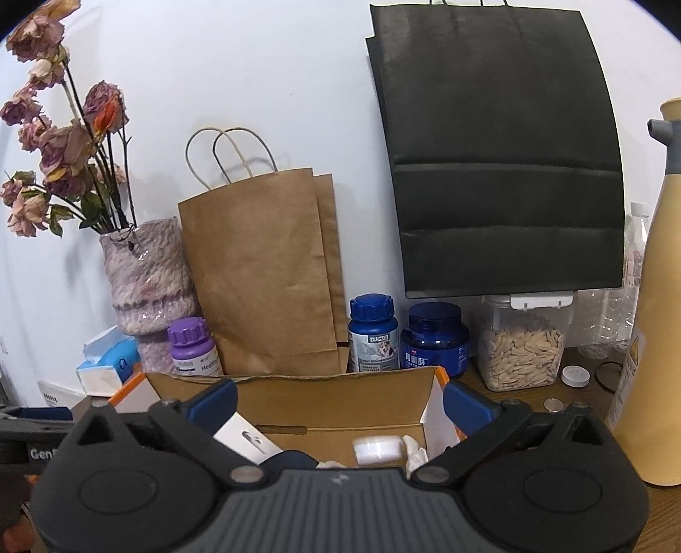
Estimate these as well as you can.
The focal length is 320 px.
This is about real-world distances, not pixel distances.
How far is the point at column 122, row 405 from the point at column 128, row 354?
It's about 18.6 cm.
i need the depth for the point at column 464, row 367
Depth: 37.1 cm.
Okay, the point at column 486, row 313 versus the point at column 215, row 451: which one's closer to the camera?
The point at column 215, row 451 sits closer.
